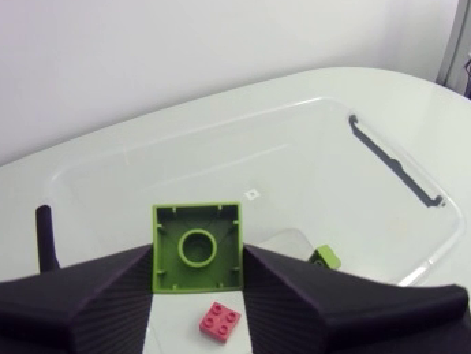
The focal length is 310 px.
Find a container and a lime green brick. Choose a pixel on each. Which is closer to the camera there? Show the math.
Container: pixel (395, 164), depth: about 23.3 cm
Lime green brick: pixel (198, 243), depth: about 10.9 cm
Depths: 10.9 < 23.3
Closer to the camera: lime green brick
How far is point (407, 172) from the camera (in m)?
0.22
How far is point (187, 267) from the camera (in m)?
0.10
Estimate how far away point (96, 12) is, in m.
0.43
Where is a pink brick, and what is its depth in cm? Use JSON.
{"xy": [220, 321], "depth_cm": 28.1}
